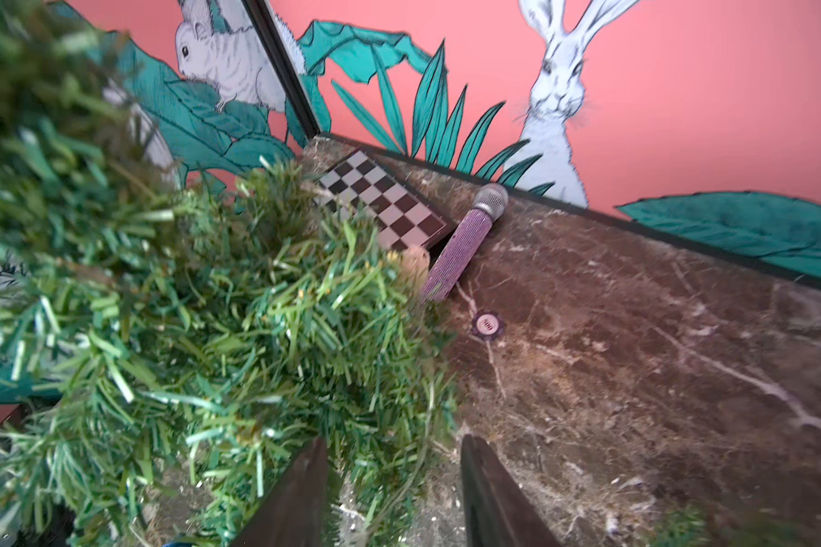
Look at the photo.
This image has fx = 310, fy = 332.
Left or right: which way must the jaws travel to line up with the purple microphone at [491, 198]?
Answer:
right
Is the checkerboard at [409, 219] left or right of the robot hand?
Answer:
right
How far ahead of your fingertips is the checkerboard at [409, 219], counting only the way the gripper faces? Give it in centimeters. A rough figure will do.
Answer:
41 centimeters
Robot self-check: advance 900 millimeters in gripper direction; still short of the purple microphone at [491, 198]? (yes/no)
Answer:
no
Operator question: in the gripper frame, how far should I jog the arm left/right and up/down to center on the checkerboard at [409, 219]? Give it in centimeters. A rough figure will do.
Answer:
right 3 centimeters; down 5 centimeters
